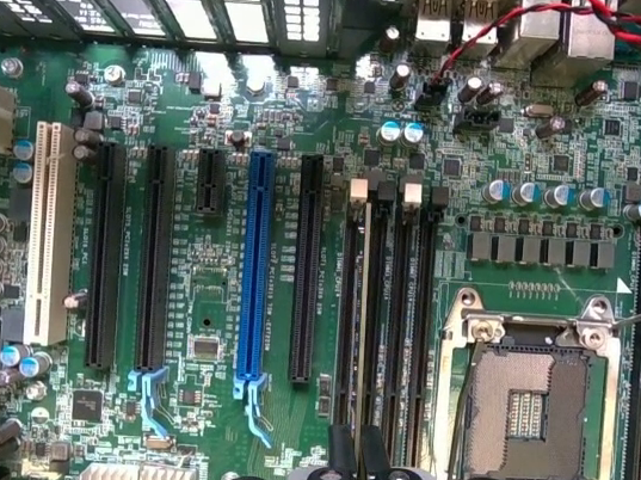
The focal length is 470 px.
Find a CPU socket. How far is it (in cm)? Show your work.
Position in the image: (534, 407)
Edges: (437, 380), (617, 407)
Size in the image = sqrt((617 - 437)^2 + (407 - 380)^2) = 182 px
Real size: about 7.9 cm
Distance = focal length * real size / size in the image = 470 * 7.9 / 182 = 20.4 cm
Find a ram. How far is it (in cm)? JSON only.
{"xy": [365, 282], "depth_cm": 19.2}
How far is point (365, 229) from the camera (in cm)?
18.8
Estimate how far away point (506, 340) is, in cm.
19.6
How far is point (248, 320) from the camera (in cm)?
18.8
